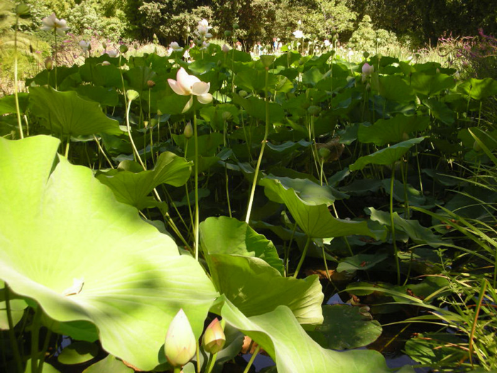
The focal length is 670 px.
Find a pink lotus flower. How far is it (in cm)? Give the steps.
Position in the image: (190, 88)
Endpoints: (167, 79), (211, 101)
Size in pixels = sqrt((211 - 167)^2 + (101 - 79)^2) = 49 px
True size ≈ 17.8 cm
Distance from the camera = focal length * true size / size in pixels = 670 * 17.8 / 49 = 243.4 cm
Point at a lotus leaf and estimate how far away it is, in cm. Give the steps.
Position in the image: (70, 113)
Endpoints: (29, 97), (122, 132)
Size in pixels = sqrt((122 - 29)^2 + (132 - 97)^2) = 99 px
True size ≈ 42.8 cm
Distance from the camera = focal length * true size / size in pixels = 670 * 42.8 / 99 = 289.7 cm
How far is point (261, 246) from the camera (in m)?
2.50
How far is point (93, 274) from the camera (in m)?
1.95
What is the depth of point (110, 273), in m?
1.96
